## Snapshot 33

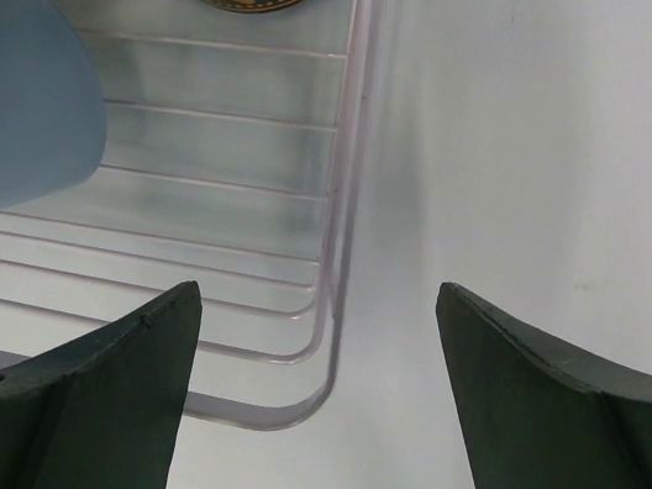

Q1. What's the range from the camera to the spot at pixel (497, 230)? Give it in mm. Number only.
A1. 230

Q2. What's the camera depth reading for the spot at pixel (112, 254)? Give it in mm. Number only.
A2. 257

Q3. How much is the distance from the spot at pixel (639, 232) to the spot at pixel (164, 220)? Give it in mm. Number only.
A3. 229

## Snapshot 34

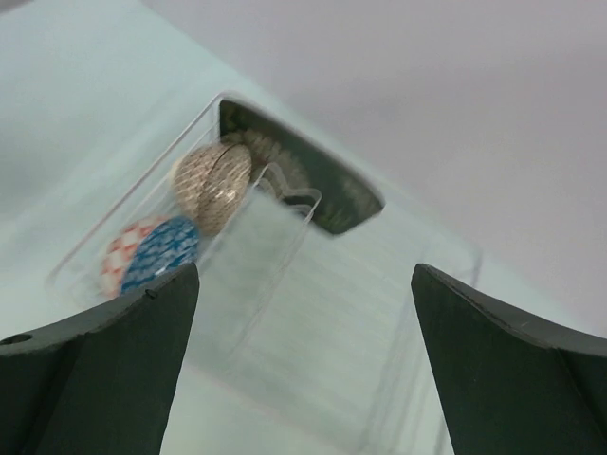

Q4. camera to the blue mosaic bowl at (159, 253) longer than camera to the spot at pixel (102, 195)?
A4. no

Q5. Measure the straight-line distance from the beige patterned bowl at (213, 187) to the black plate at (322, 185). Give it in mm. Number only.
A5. 128

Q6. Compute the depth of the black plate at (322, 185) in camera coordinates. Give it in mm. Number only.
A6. 409

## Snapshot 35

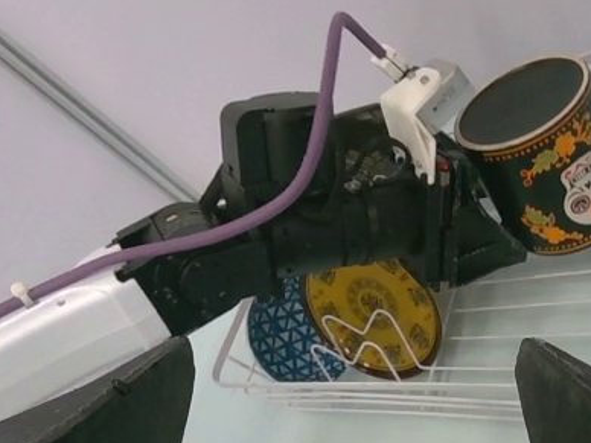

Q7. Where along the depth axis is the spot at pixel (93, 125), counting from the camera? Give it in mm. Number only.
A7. 996

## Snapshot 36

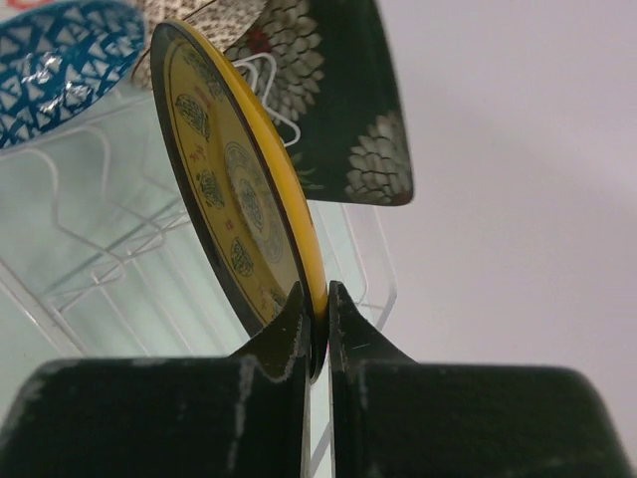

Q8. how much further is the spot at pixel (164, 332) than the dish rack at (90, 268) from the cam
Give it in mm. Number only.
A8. 51

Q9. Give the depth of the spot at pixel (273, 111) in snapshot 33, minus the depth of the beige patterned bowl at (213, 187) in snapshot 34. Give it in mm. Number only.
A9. -199

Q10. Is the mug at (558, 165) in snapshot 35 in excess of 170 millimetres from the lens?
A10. yes

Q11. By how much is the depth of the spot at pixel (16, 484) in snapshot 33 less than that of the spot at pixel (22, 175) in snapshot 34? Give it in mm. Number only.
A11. 385

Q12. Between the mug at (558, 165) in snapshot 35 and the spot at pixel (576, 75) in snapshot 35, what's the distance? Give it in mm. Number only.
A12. 59

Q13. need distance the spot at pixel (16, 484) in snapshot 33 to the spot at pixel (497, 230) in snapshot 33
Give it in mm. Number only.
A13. 209

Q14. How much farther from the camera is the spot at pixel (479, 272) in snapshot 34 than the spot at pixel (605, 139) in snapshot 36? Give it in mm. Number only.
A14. 249

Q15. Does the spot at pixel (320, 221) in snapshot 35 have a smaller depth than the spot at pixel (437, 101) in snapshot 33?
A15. no

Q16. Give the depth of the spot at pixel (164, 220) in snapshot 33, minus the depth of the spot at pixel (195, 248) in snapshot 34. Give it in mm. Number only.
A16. -167

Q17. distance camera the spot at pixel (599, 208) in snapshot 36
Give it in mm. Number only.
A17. 410

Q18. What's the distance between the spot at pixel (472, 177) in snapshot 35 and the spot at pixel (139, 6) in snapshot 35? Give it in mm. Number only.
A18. 548

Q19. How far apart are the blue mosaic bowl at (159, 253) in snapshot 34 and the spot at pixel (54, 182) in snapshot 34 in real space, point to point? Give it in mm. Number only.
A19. 207

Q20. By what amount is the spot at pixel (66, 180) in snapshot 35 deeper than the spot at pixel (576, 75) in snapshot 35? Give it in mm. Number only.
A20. 582

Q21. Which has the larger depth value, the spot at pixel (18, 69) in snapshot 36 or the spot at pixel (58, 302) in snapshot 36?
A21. spot at pixel (58, 302) in snapshot 36

